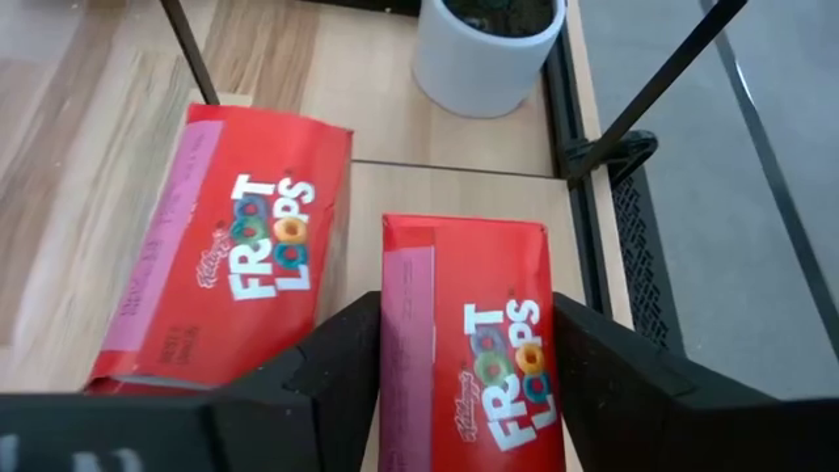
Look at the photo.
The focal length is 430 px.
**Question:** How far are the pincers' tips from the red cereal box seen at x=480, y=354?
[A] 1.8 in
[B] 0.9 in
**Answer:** B

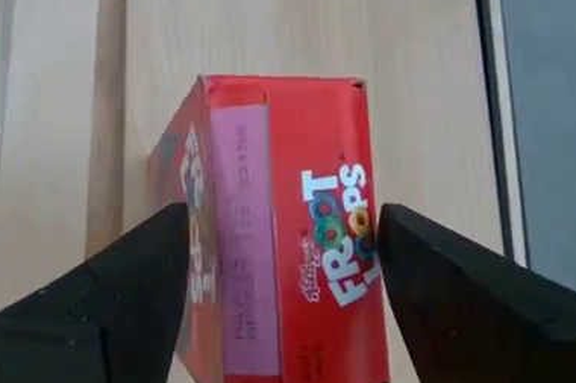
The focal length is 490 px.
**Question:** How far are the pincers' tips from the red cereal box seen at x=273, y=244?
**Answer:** 0.6 in.

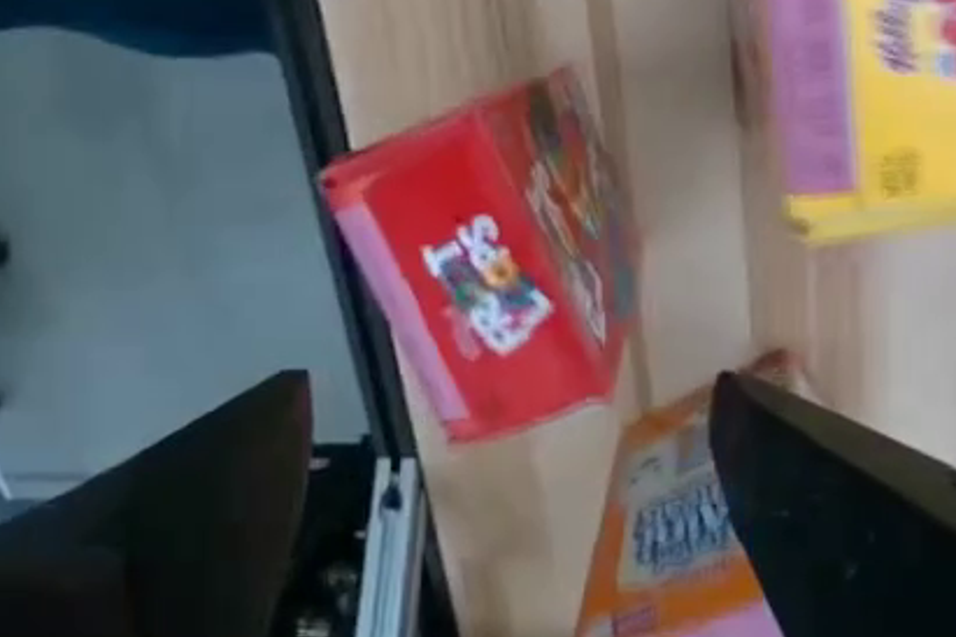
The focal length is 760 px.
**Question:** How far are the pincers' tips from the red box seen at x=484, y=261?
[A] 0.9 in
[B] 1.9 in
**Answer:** B

